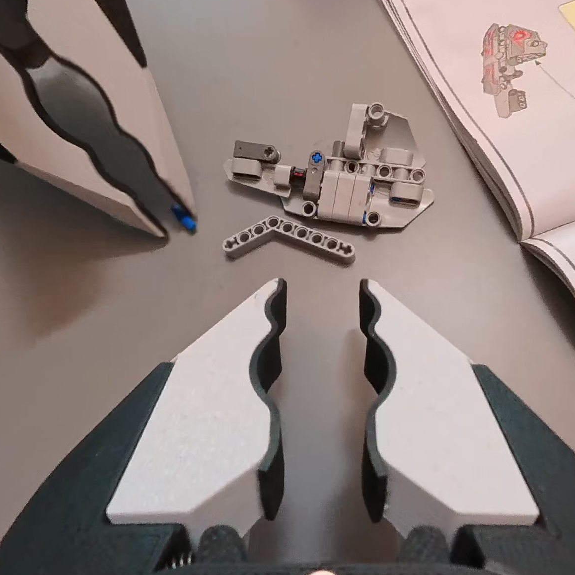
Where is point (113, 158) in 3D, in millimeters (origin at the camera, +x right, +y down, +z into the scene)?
(-97, -72, 249)

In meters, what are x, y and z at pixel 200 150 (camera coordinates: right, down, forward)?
(-0.046, -0.075, 0.238)

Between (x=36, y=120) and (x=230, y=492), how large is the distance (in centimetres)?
17.2

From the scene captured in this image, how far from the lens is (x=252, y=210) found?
0.708 ft

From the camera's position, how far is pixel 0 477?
190 mm

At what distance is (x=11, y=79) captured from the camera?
0.17 m

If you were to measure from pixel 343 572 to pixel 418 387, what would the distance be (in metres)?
0.04

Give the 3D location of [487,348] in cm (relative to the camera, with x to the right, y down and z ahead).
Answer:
(8.8, 2.7, 16.3)

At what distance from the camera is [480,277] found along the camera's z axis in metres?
0.18

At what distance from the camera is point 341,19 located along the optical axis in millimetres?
253

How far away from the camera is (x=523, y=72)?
20.6 centimetres

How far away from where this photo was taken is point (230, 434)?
75 mm

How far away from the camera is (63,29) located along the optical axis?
0.17 m

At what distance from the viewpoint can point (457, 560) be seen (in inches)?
2.36
